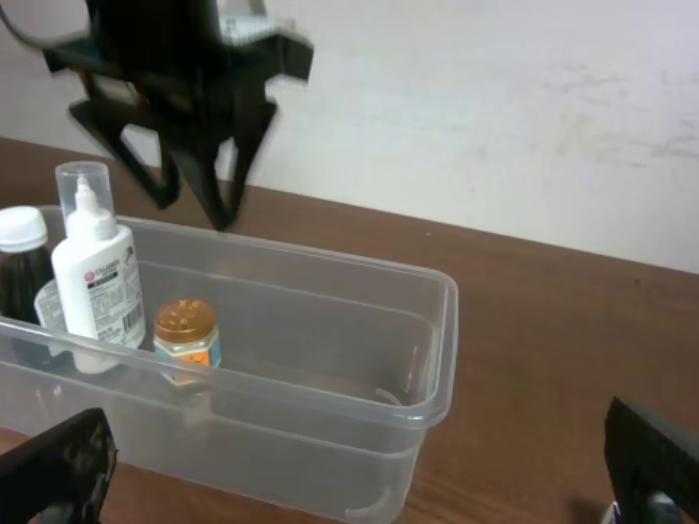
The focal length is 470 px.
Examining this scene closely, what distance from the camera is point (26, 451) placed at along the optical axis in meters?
0.07

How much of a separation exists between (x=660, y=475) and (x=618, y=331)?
16.78 inches

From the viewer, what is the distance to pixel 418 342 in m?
0.28

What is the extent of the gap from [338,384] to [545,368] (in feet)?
0.60

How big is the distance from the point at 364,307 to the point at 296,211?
0.38m

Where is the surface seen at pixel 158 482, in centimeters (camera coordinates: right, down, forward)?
(-11.0, 12.7, 26.8)

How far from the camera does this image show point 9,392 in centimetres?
27.0

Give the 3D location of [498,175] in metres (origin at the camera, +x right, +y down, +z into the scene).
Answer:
(0.184, -0.107, 0.585)

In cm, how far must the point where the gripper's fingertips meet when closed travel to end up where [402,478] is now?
15.7

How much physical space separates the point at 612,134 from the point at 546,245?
149 millimetres

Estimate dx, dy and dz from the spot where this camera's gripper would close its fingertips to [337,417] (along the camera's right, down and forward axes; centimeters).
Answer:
(-0.3, 3.6, 11.9)

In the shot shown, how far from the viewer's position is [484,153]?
1.900 feet

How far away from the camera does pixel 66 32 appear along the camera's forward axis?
71.3 centimetres

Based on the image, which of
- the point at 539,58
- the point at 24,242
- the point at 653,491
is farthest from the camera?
the point at 539,58

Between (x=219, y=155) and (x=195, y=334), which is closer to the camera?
(x=219, y=155)

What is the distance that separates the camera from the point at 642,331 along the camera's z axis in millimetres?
450

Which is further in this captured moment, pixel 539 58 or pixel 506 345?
pixel 539 58

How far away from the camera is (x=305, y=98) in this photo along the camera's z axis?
62.8cm

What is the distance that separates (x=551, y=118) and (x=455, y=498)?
1.407 feet

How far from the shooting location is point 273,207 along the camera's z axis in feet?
2.14

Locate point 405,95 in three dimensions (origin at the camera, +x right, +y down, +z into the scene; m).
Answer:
(0.069, -0.205, 0.580)

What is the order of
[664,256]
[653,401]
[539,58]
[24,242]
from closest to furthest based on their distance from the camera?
[24,242], [653,401], [539,58], [664,256]

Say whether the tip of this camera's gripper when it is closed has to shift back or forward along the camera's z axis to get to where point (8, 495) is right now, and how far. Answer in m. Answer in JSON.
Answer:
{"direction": "back", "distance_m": 0.030}

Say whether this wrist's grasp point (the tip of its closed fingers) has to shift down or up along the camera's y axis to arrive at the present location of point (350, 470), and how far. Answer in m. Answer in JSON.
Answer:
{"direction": "down", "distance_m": 0.069}

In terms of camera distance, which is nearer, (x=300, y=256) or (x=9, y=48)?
(x=300, y=256)

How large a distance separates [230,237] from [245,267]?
0.02 metres

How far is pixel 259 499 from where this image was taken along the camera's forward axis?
0.870 ft
